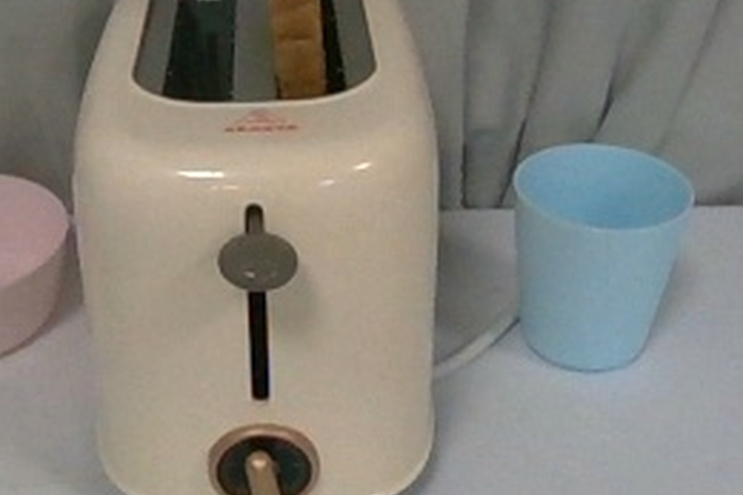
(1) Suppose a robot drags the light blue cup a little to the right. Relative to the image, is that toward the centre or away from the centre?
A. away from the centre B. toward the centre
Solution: A
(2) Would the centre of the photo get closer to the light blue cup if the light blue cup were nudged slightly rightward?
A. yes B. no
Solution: B
